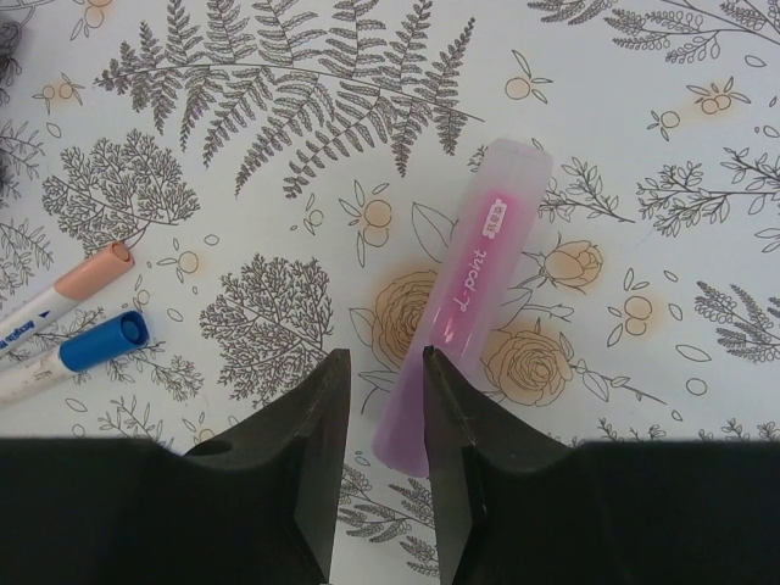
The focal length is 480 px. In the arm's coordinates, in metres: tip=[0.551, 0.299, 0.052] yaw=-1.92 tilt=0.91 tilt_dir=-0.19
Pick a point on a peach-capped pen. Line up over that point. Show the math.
Peach-capped pen: pixel (101, 268)
Where the gripper would land: (403, 351)
Offset right in the picture ≈ -0.121 m
Offset up in the picture ≈ 0.032 m
Picture right, in the arm's axes = (cos(yaw), sin(yaw)) = (cos(-1.92), sin(-1.92)) = (-0.342, -0.940)
Picture up, in the arm's axes = (-sin(yaw), cos(yaw)) = (0.940, -0.342)
Move = offset right × picture right + offset up × picture up = -0.121 × (-0.342, -0.940) + 0.032 × (0.940, -0.342) = (0.071, 0.103) m
Target = tip + move = (0.551, 0.299) + (0.071, 0.103) = (0.622, 0.402) m
Length of the move = √(0.071² + 0.103²) = 0.125 m
Lined up before the move (within 0.02 m)? 0.125 ≥ 0.02, so no
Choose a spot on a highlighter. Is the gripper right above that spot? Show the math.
Highlighter: pixel (507, 189)
Where the gripper would land: (403, 351)
Offset right in the picture ≈ 0.038 m
Offset up in the picture ≈ 0.056 m
Picture right, in the arm's axes = (cos(yaw), sin(yaw)) = (cos(-1.92), sin(-1.92)) = (-0.342, -0.940)
Picture up, in the arm's axes = (-sin(yaw), cos(yaw)) = (0.940, -0.342)
Move = offset right × picture right + offset up × picture up = 0.038 × (-0.342, -0.940) + 0.056 × (0.940, -0.342) = (0.040, -0.055) m
Target = tip + move = (0.551, 0.299) + (0.040, -0.055) = (0.591, 0.244) m
Length of the move = √(0.040² + (-0.055)²) = 0.068 m
Lined up (within 0.02 m)? 0.068 ≥ 0.02, so no
